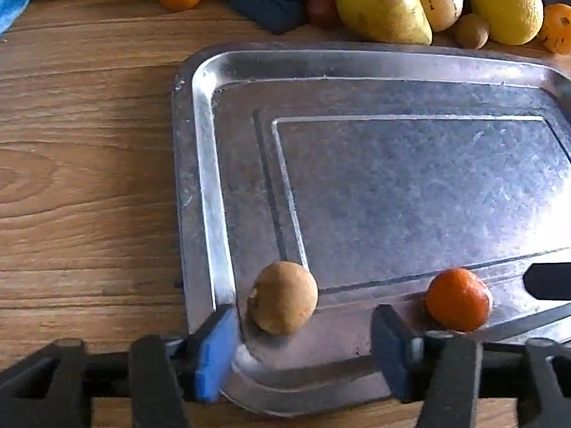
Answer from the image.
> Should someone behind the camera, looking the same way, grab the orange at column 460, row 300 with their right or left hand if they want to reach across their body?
left
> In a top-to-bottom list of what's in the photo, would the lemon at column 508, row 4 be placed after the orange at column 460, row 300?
no
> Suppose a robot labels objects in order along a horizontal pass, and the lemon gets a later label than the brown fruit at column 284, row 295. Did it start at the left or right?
left
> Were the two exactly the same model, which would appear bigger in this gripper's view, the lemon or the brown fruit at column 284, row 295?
the brown fruit
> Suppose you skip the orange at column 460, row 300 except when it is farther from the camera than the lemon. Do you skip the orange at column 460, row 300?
yes
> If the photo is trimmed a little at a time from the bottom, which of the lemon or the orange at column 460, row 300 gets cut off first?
the orange
